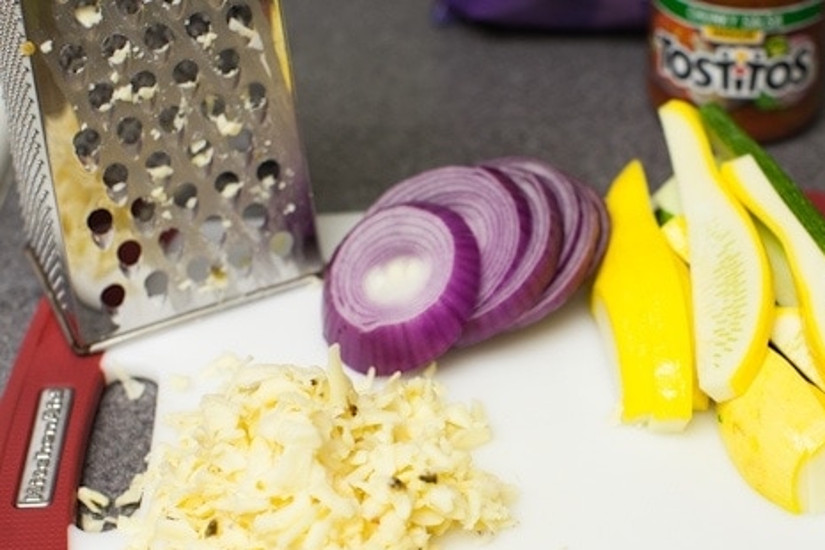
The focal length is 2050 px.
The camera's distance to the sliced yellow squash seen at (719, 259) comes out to 0.910 m.
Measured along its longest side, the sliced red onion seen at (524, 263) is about 0.073 m.
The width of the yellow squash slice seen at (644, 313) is 0.041 m.
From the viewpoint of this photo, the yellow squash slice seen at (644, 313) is 0.908 m away.
